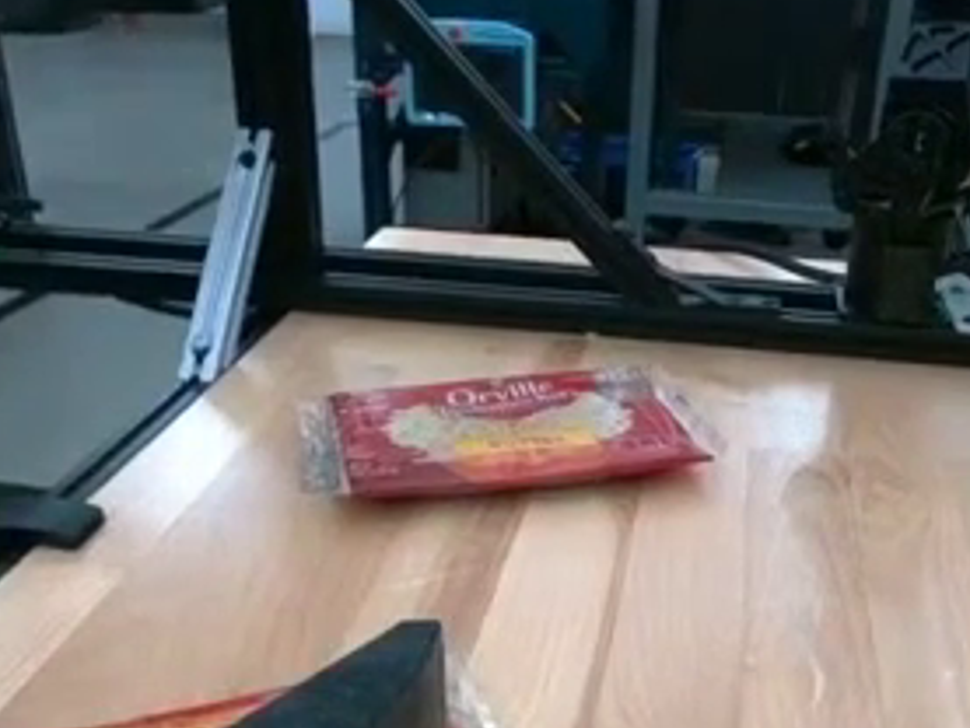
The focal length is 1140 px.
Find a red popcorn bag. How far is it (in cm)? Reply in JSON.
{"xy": [590, 425], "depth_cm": 51.4}
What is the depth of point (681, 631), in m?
0.404
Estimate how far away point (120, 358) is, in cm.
266.7
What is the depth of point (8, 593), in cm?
40.7
